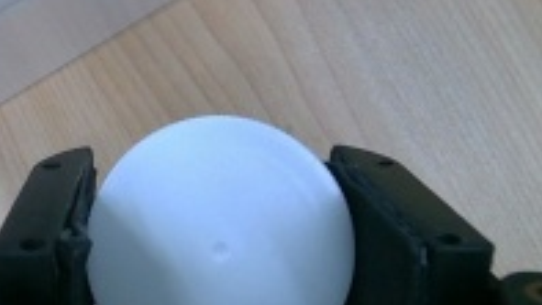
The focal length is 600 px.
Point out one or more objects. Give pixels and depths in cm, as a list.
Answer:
- white ball [218,245]: 8.8 cm

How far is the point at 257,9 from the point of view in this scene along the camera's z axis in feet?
0.693

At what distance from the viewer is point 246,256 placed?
8.8cm

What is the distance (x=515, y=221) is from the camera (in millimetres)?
225

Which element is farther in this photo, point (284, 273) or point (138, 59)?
point (138, 59)

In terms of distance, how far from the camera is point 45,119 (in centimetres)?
19.7

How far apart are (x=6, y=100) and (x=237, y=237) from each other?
140 millimetres

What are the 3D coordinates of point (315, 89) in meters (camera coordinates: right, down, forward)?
(0.014, -0.022, 0.214)

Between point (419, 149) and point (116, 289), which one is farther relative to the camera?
point (419, 149)

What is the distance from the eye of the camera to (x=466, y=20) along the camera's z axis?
0.224 meters

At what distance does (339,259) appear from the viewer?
0.092 meters

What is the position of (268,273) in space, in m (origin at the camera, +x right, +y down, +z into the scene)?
(-0.001, 0.018, 0.089)

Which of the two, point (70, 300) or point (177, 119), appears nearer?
point (70, 300)

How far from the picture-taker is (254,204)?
0.089 meters

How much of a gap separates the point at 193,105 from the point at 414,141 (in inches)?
3.05

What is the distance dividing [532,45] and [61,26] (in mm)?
163

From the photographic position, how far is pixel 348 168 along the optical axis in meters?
0.099

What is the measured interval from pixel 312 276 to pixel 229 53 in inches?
5.19
